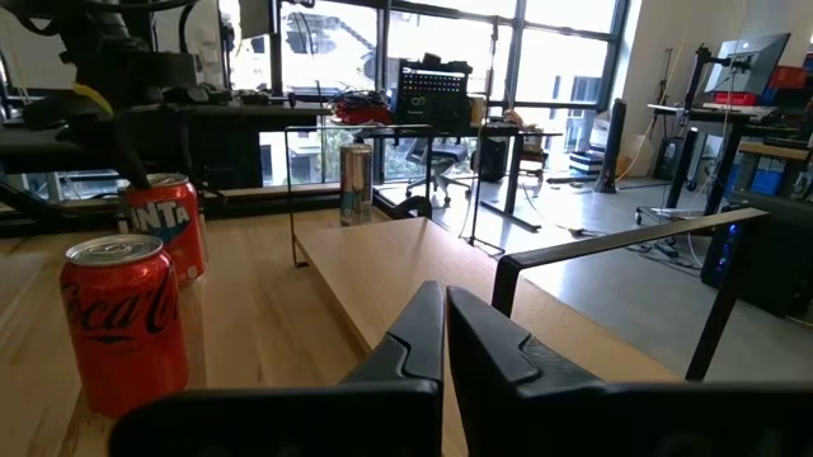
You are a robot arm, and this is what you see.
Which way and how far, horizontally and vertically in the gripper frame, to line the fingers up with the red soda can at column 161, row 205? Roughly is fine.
28 cm to the left, then 7 cm down
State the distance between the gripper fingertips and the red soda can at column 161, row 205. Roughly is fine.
42 cm
